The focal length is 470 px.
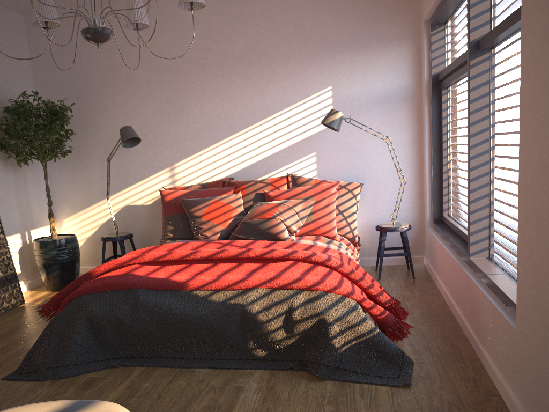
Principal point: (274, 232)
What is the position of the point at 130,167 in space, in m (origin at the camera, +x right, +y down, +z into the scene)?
(-1.61, -0.72, 5.28)

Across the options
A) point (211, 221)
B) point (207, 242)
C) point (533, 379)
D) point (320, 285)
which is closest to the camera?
point (533, 379)

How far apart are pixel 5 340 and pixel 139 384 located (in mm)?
1520

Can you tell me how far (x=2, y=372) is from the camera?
10.0ft

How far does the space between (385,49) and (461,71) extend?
1.28 metres

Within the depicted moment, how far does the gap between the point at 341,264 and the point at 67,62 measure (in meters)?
3.99

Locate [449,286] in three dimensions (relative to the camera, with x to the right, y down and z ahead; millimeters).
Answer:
(1352, 421, 3666)

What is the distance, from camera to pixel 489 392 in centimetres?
240

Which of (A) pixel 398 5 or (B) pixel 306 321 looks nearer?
(B) pixel 306 321

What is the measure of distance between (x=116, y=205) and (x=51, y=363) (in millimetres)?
2734

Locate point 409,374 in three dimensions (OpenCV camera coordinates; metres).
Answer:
(0.74, 0.77, 2.59)

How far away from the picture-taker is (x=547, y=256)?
1.74 metres

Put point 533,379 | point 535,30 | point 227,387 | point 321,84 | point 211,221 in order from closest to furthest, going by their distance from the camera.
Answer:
point 535,30, point 533,379, point 227,387, point 211,221, point 321,84

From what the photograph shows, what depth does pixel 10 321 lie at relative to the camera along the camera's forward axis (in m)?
4.07

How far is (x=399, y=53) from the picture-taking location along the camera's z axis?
182 inches

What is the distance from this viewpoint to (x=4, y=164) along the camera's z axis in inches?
188

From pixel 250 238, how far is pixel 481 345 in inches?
79.3

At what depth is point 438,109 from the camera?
442 centimetres

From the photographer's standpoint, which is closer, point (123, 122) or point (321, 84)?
point (321, 84)

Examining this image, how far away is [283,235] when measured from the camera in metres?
3.94

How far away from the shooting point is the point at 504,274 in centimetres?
277

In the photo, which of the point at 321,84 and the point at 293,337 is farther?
the point at 321,84

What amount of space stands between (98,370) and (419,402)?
192 centimetres
